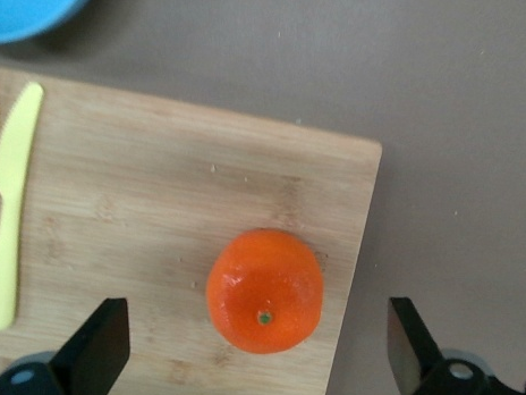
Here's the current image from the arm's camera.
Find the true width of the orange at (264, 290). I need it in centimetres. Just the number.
7

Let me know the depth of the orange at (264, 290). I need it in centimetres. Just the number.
26

